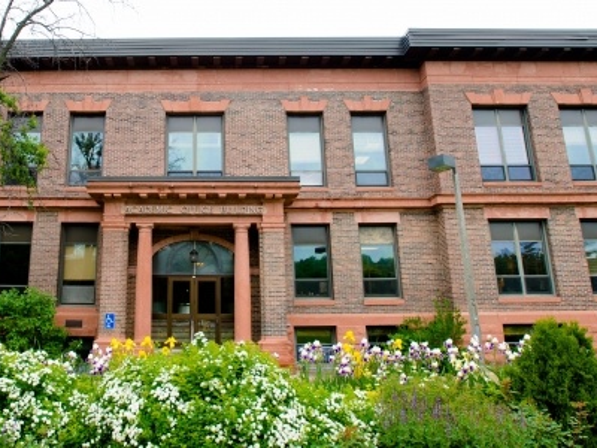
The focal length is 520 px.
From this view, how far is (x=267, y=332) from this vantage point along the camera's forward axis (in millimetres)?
14214

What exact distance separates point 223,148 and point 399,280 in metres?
6.74

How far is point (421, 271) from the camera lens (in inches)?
656

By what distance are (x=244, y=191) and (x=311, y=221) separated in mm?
2786

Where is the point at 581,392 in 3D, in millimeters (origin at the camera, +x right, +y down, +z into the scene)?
(3006, 1841, 6451)

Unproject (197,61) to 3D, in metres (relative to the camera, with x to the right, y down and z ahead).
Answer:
(-3.30, -5.28, 16.61)

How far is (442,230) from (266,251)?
18.1ft

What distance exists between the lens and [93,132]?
16019mm

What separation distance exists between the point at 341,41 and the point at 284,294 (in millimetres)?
8540

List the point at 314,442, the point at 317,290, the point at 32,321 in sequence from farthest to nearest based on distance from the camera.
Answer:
1. the point at 317,290
2. the point at 32,321
3. the point at 314,442

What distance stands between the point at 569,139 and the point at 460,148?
386 centimetres

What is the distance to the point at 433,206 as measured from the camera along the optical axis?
1709cm

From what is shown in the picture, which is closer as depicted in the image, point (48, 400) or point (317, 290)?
point (48, 400)

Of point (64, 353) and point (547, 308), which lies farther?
point (547, 308)

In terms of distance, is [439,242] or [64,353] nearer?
[64,353]

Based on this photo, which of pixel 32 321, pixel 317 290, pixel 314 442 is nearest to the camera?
pixel 314 442

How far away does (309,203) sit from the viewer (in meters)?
16.4

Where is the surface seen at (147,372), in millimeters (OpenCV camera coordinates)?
(-1380, 1357, 4564)

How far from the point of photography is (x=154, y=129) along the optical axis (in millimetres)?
16053

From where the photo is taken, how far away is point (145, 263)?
550 inches

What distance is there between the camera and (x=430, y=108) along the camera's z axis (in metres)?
17.5

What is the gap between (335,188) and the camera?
55.1ft

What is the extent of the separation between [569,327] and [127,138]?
12.9 metres
